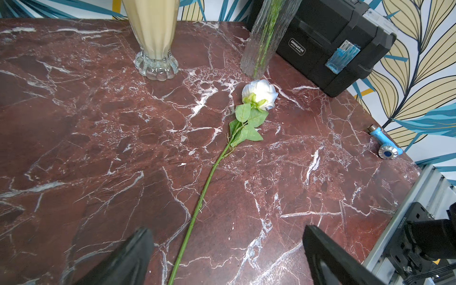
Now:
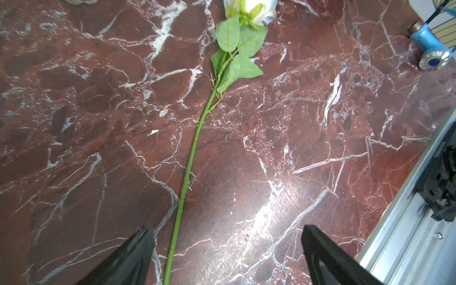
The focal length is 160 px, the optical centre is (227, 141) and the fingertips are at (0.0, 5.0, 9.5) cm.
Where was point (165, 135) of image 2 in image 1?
[190, 168]
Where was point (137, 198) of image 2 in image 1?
[161, 210]
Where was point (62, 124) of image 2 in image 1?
[125, 147]
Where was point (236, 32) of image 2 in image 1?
[248, 111]
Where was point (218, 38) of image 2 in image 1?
[236, 113]
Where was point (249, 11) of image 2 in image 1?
[257, 102]
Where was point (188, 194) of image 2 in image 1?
[199, 215]
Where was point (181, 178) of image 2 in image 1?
[196, 202]
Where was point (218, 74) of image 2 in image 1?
[232, 135]
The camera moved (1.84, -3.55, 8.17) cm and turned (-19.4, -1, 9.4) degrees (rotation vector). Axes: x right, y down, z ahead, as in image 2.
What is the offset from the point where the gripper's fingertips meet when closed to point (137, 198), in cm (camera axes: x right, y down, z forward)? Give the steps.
In image 1: (161, 210)
Lens distortion: small
Without the rotation = (161, 210) rotated by (19.4, 1, -9.4) degrees = (177, 160)
Parallax in x = 177 − 137 = 40 px
Pixels from centre = 177 − 227 = -50 px
Depth = (focal length × move right − pixels from centre × move ahead) ÷ parallax = (160 × 1.84 − (-50) × 8.17) ÷ 40 = (294.4 − (-408.5)) ÷ 40 = 702.9 ÷ 40 = 17.6 cm
Right of the camera ≈ -9.9 cm
Down from the camera ≈ 5.9 cm
From the fingertips = (right, down, depth) − fingertips = (-9.9, 5.9, 17.6) − (0.0, 5.0, 9.5) = (-9.9, 0.9, 8.1) cm
Between the fingers? no
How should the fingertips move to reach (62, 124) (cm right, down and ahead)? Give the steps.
In image 1: (125, 147)
Lens distortion: small
Without the rotation = (125, 147) rotated by (19.4, 1, -9.4) degrees = (124, 109)
Parallax in x = 124 − 62 = 62 px
Pixels from centre = 124 − 227 = -103 px
Depth = (focal length × move right − pixels from centre × move ahead) ÷ parallax = (160 × 1.84 − (-103) × 8.17) ÷ 62 = (294.4 − (-841.51)) ÷ 62 = 1135.91 ÷ 62 = 18.3 cm
Right of the camera = (x − centre x) × depth ÷ focal length = (62 − 227) × 18.3 ÷ 160 = -18.9 cm
Down from the camera = (y − centre y) × depth ÷ focal length = (124 − 141) × 18.3 ÷ 160 = -1.9 cm
From the fingertips = (right, down, depth) − fingertips = (-18.9, -1.9, 18.3) − (0.0, 5.0, 9.5) = (-18.9, -6.9, 8.8) cm
Between the fingers? no
